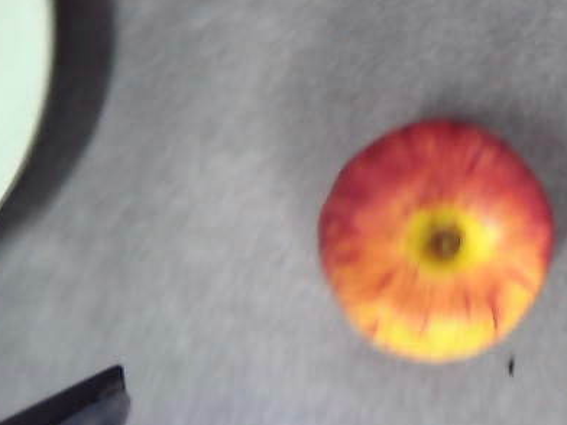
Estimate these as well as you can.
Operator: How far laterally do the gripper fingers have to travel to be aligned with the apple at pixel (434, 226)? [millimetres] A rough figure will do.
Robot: 21 millimetres to the right.
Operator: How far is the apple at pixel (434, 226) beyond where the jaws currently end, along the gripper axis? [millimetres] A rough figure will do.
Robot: The apple at pixel (434, 226) is 57 millimetres ahead.
